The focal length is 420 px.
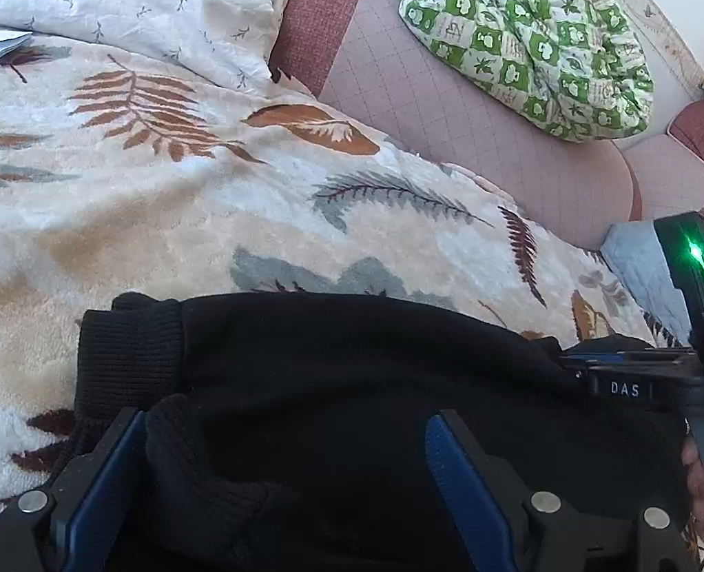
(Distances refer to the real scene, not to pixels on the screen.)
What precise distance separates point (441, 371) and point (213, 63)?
1.156ft

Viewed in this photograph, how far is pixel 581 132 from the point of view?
1.735 feet

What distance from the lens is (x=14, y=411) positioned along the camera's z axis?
0.09 meters

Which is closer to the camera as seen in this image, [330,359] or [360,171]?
[330,359]

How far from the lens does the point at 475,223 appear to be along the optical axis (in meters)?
0.44

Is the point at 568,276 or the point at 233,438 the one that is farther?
the point at 568,276

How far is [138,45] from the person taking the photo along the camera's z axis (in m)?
0.31

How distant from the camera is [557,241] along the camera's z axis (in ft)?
1.93

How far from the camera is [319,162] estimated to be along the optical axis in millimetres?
344

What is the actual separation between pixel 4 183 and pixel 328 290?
0.582 ft

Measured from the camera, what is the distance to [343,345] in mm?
170

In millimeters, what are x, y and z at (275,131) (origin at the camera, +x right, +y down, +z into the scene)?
(-62, -131, 337)

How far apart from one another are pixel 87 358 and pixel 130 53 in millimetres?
336

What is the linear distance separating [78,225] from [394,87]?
18.43 inches

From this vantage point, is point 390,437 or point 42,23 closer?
point 390,437

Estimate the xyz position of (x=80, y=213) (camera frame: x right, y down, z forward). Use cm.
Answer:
(-11.4, -3.2, 15.2)

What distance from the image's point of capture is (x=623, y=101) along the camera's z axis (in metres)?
0.46
